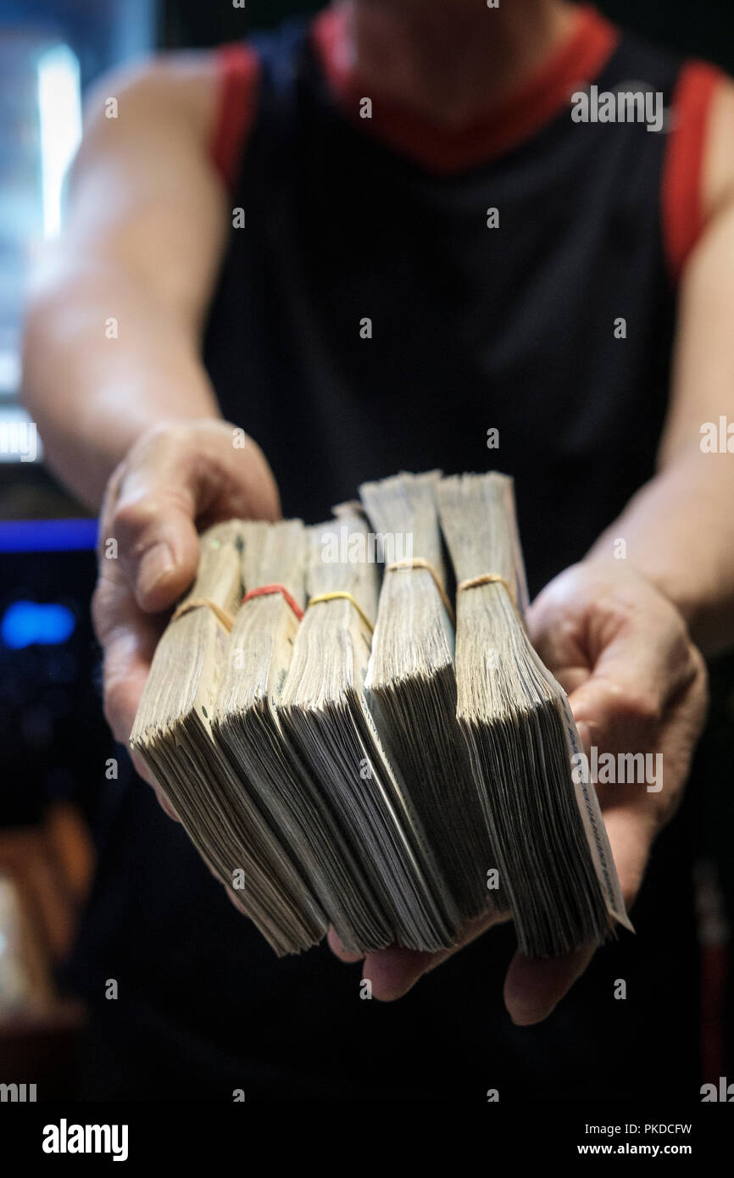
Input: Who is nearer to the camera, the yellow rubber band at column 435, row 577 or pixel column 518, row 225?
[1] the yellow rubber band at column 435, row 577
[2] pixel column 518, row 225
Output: [1] the yellow rubber band at column 435, row 577
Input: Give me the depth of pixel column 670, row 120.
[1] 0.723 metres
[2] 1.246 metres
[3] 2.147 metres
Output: [1] 0.723 metres
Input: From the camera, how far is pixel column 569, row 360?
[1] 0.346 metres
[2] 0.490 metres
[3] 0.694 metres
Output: [3] 0.694 metres
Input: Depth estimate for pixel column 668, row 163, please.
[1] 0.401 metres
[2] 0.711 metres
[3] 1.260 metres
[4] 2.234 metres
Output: [2] 0.711 metres
